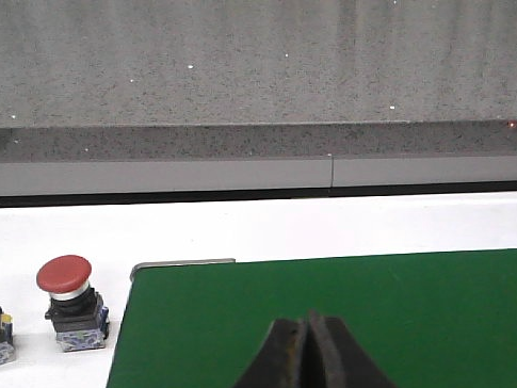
* **estimated depth of the green belt (centimeters):** 35.4
* **the red button est. width (centimeters):** 3.8
